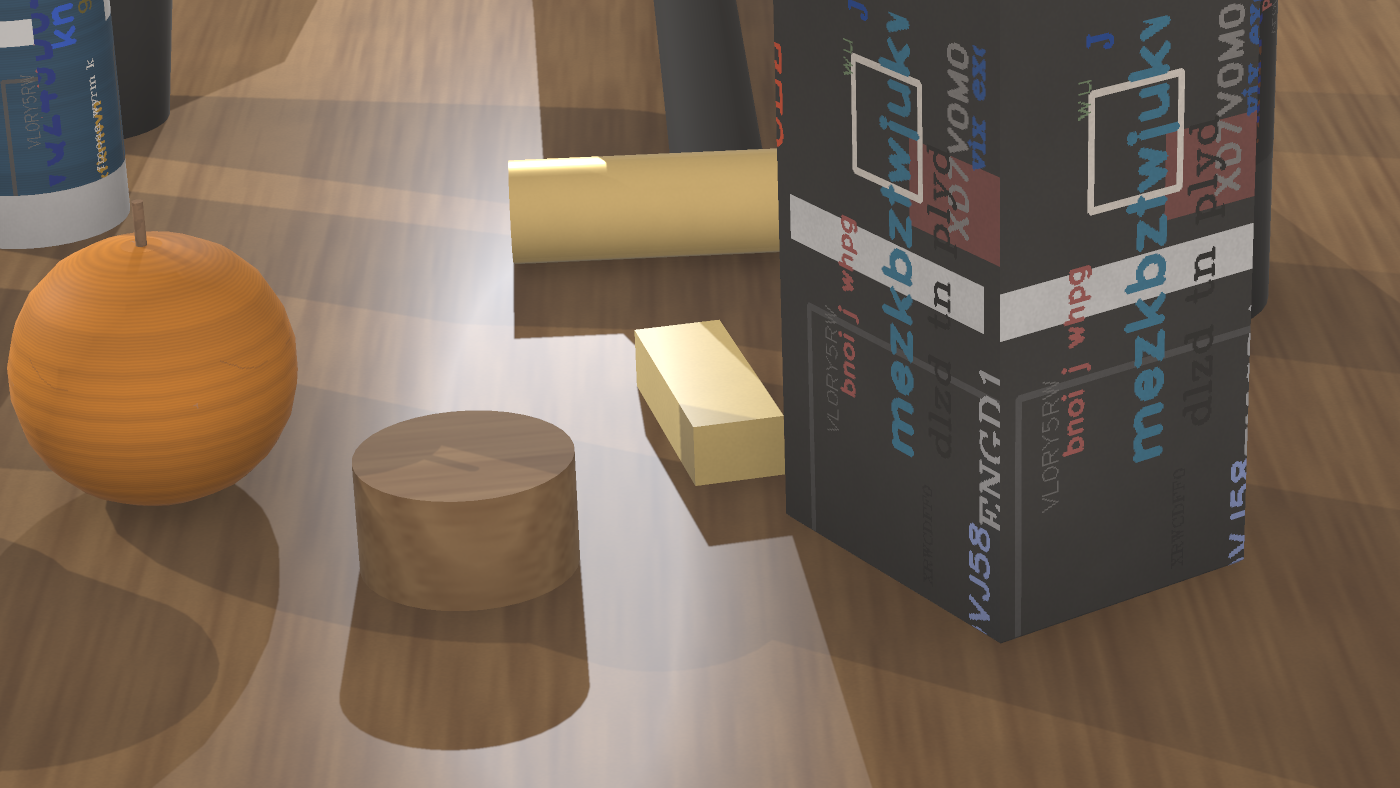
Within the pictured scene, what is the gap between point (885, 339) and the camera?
0.738m

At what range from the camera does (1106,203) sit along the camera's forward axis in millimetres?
707

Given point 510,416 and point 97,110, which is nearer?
point 510,416

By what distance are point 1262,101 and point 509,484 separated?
22.8cm

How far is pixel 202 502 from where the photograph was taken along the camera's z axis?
2.645 feet

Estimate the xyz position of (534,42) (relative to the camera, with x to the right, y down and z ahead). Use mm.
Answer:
(-51, -108, 1110)

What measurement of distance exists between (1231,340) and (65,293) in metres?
0.250

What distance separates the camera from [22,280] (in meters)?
0.937

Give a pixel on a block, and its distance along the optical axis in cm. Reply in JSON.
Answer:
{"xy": [709, 403], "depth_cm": 81.2}

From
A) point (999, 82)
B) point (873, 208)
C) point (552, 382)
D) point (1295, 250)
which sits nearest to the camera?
point (999, 82)

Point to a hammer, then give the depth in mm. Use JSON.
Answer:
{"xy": [673, 189], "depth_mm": 922}

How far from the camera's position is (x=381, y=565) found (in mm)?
756

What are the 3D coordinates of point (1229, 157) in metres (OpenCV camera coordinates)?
(0.106, -0.047, 0.721)

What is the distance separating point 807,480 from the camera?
2.551 feet

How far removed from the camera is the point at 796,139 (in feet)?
2.455

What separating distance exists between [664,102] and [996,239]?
0.327 meters

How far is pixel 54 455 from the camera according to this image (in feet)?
2.577

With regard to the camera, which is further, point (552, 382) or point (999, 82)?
point (552, 382)

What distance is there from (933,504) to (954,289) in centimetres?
5.0
